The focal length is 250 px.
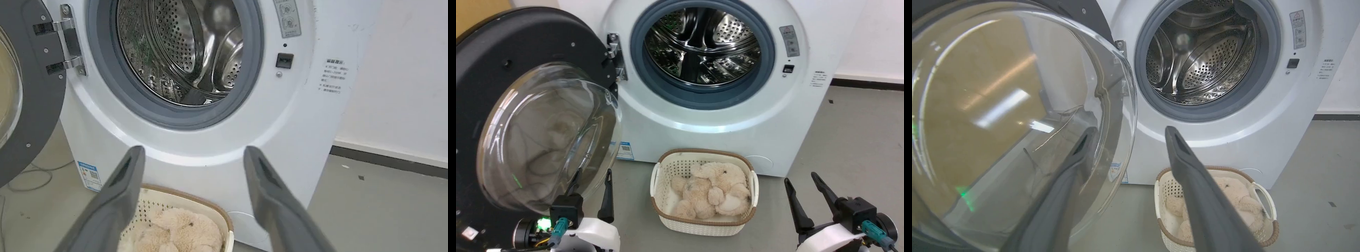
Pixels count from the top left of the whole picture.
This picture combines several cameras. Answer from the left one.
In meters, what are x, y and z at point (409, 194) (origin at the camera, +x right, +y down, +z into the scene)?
(0.597, 0.222, 0.861)

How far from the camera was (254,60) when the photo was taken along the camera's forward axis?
405 millimetres

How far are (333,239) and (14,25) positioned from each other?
0.851 metres

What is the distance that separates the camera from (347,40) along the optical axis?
34.4 cm

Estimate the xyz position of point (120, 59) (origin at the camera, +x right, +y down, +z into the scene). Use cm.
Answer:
(-23.1, -14.9, 53.5)

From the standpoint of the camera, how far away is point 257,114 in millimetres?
452

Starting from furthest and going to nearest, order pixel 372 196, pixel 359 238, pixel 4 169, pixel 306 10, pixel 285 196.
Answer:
pixel 372 196 → pixel 359 238 → pixel 4 169 → pixel 306 10 → pixel 285 196

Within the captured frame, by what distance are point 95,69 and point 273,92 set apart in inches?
14.50

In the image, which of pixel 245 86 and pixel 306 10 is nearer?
pixel 306 10

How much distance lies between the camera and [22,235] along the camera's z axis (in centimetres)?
59.4

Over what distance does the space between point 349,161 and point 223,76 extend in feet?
1.884

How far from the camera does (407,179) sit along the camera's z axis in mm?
924

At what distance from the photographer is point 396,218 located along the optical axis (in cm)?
77.2

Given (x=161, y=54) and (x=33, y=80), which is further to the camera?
(x=161, y=54)

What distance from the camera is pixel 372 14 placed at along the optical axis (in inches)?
12.76

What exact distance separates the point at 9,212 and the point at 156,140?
1.842 ft

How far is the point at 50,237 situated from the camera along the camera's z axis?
60.1cm

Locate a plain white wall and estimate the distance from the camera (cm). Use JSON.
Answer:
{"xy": [423, 60], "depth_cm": 77.9}
